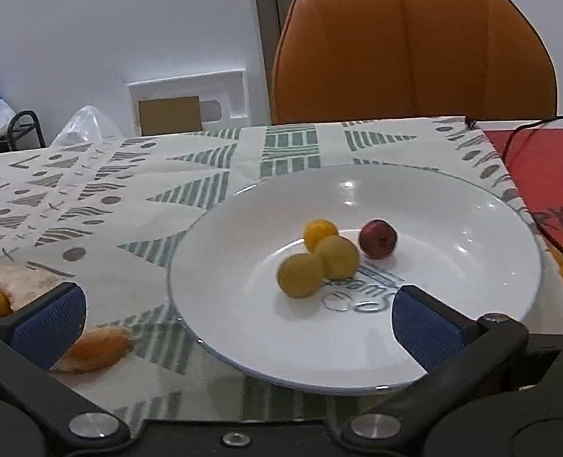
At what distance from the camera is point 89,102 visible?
5.810 ft

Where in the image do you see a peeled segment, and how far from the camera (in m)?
(96, 348), 0.241 m

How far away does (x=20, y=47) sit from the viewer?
166.3 cm

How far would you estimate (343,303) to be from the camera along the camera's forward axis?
0.272m

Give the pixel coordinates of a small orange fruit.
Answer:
[320, 233]

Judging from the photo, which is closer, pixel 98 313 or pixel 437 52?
pixel 98 313

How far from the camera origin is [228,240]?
0.304m

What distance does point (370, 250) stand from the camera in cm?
29.4

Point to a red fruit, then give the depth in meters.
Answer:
(378, 238), 0.290 meters

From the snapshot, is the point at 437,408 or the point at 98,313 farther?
the point at 98,313

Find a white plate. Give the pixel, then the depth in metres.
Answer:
[467, 198], 0.297 metres

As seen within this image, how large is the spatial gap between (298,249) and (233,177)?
14.1 cm

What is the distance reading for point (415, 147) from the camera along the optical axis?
44.8cm

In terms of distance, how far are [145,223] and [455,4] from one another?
637 millimetres

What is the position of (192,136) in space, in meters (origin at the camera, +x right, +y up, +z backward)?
(-0.103, 0.106, -0.544)

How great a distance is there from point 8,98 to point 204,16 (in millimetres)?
953

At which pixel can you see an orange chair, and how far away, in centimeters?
(413, 49), 73.9 centimeters

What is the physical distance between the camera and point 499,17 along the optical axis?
0.679 meters

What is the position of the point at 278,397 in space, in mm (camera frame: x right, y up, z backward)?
(0, -83, -224)

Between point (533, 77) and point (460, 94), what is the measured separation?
0.131 metres

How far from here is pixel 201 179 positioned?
1.429ft

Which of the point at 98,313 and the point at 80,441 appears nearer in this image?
the point at 80,441
